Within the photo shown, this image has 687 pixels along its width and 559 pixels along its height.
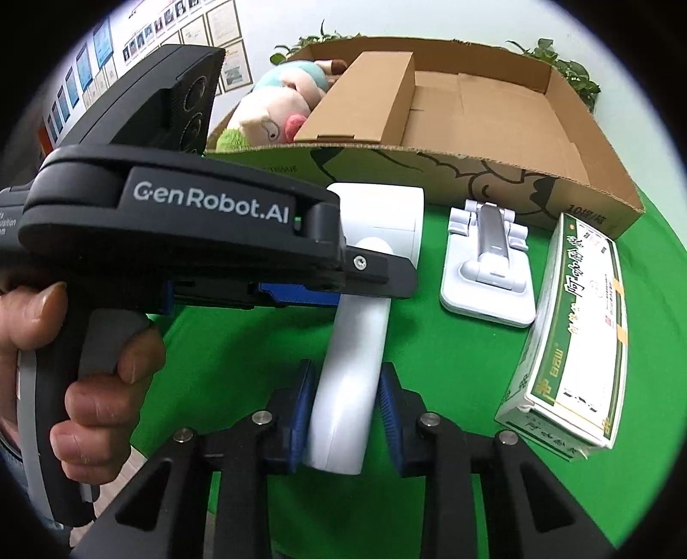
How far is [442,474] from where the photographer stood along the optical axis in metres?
0.049

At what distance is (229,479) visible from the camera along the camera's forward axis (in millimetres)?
47

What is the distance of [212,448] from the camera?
0.061 metres

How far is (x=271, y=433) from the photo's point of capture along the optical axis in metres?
0.071

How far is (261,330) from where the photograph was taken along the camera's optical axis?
17.0 cm

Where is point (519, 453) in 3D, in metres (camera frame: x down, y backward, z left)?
(0.045, -0.053, -0.050)

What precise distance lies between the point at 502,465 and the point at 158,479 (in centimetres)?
9.2

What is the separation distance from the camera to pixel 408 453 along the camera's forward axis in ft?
0.208

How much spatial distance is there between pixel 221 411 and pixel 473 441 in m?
0.145

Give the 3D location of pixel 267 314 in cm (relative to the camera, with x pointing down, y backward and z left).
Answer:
(1.2, -17.5, 5.4)

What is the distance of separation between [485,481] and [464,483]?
2.1 centimetres

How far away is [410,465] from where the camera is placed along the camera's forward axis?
0.061 meters

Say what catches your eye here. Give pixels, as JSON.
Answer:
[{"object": "green-and-white medicine box", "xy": [576, 336]}, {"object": "white folding stand", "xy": [490, 267]}, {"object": "smaller brown carton", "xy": [365, 95]}, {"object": "plush pig", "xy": [275, 112]}]

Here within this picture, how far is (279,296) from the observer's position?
0.439ft
